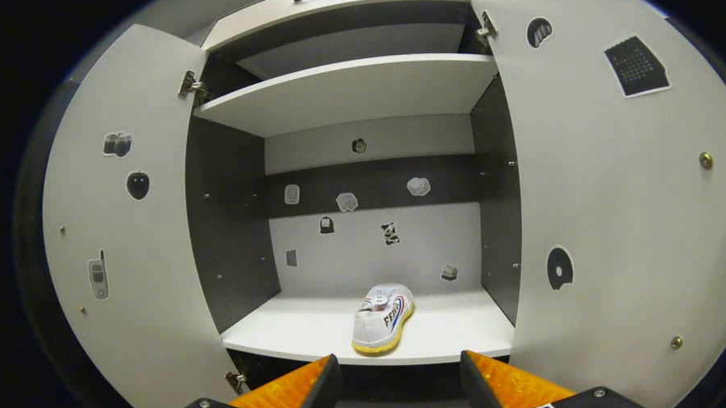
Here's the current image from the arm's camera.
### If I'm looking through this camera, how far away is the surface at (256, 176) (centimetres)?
23.7 cm

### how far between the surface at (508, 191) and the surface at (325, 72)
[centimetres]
13.9 cm

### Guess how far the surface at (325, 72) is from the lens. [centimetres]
13.3 cm

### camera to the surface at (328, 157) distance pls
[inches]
9.5 in

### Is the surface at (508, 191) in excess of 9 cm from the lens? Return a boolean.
true

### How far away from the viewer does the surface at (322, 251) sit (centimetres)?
24.0 cm

